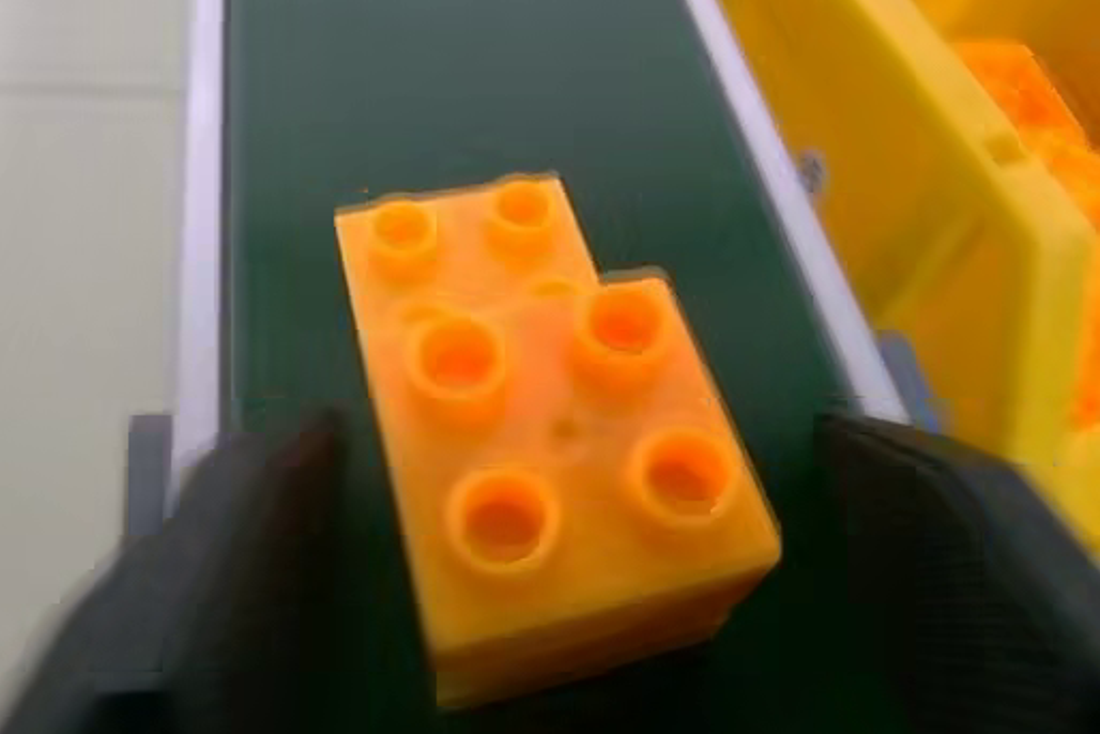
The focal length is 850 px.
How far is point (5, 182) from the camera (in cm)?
21.7
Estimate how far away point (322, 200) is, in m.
0.121
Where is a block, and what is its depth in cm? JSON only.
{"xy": [540, 471], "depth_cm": 8.5}
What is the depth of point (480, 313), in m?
0.096
